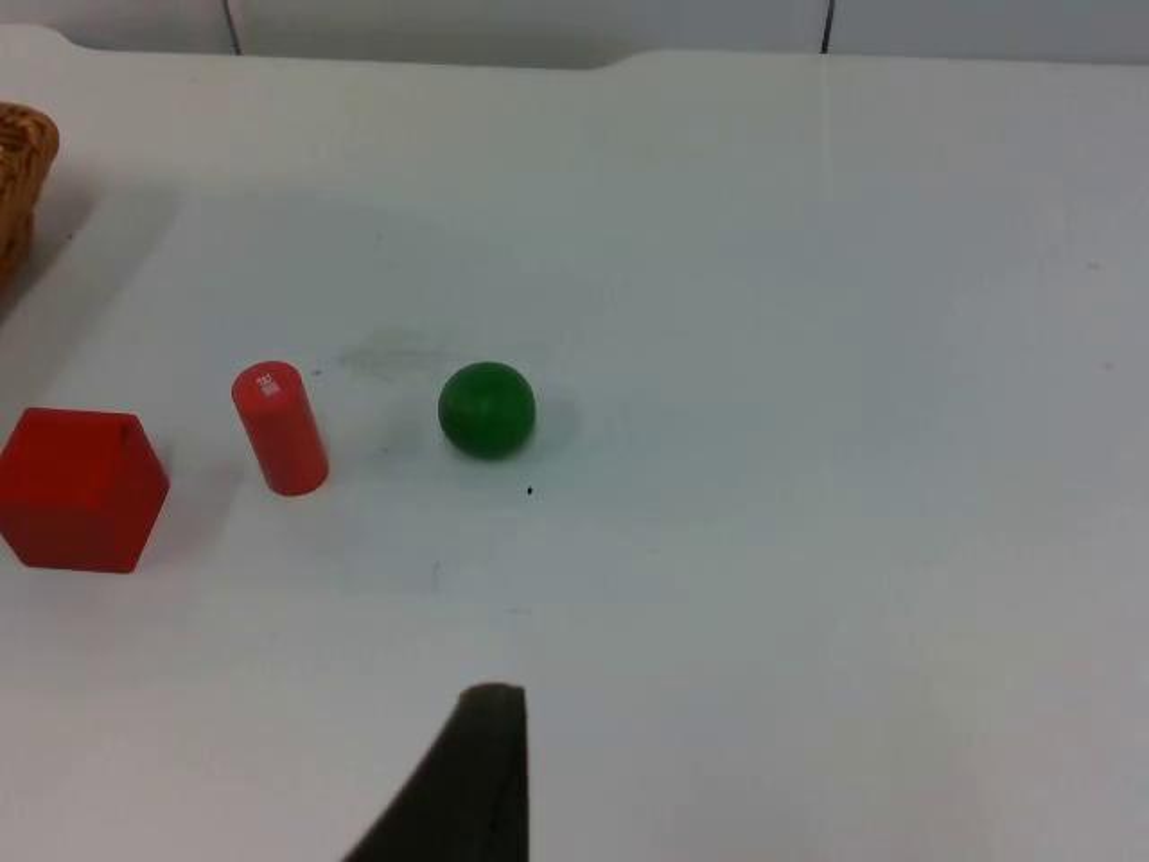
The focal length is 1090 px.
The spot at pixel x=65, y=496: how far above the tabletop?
~46 mm
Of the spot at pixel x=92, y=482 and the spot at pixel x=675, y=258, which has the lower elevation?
the spot at pixel x=675, y=258
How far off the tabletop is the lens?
~389 mm
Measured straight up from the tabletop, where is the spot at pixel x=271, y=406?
~57 mm
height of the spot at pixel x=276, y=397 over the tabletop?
~59 mm
